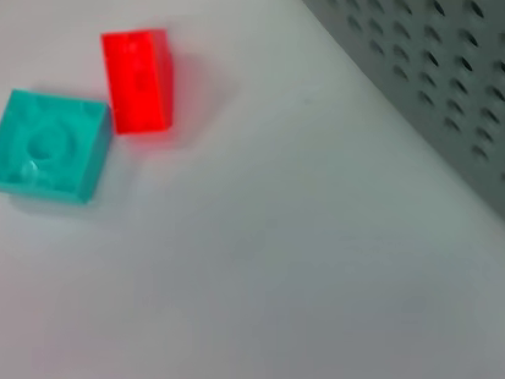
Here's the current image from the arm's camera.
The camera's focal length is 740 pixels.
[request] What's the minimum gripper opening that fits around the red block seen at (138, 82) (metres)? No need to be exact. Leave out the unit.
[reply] 0.02
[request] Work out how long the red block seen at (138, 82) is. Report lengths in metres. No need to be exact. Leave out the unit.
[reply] 0.03
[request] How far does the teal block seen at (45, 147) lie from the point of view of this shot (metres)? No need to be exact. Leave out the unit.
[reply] 0.23
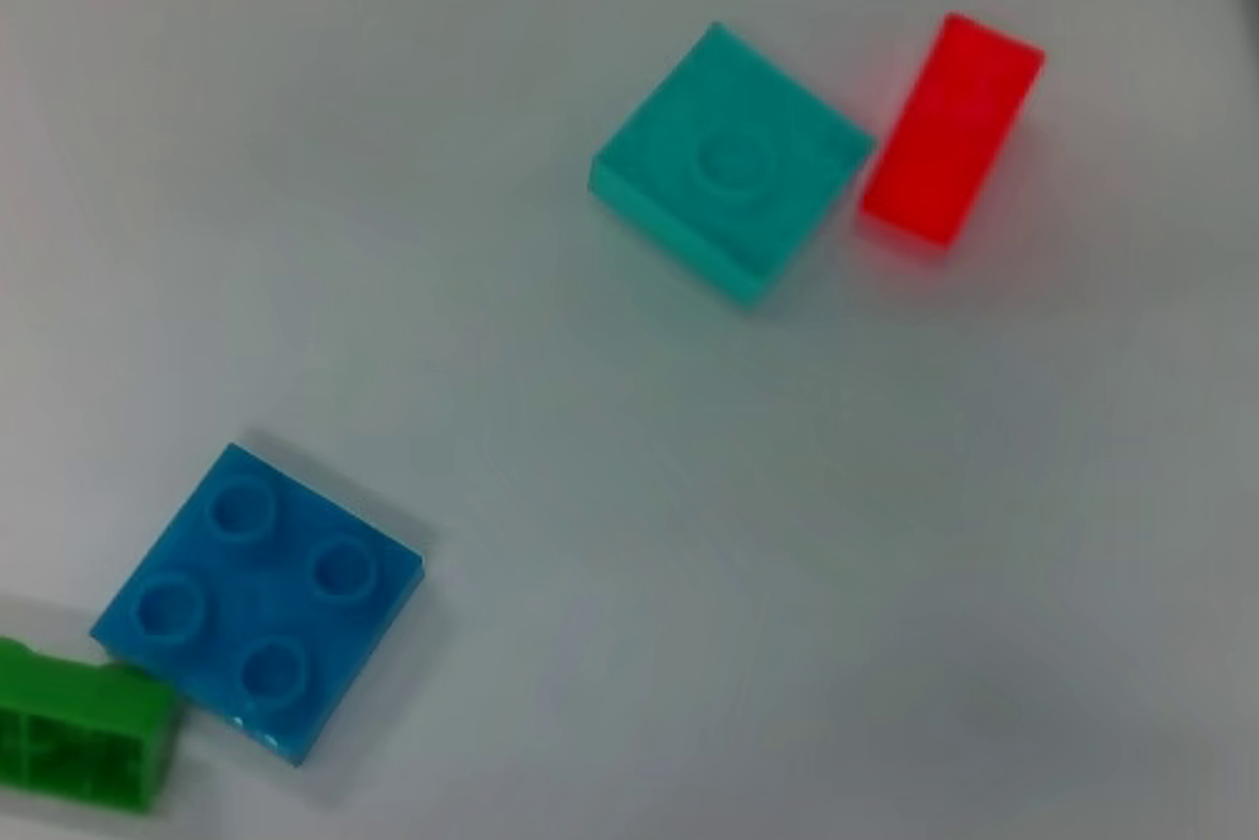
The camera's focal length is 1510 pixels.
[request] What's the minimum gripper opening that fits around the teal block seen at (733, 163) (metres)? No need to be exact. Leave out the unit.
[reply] 0.03
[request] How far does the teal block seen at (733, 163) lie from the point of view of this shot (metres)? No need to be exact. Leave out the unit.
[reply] 0.22
